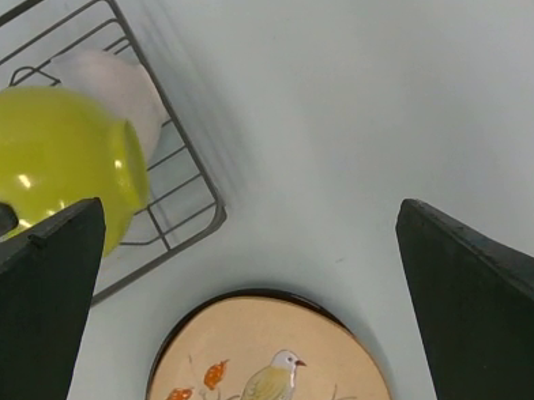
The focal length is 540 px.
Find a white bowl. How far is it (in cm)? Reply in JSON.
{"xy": [115, 78], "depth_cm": 41.6}
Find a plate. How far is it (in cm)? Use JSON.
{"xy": [269, 387], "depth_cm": 44.4}
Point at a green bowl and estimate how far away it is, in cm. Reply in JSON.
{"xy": [64, 162], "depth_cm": 25.7}
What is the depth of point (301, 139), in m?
0.49
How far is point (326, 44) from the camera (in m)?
0.50
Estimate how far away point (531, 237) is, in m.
0.44
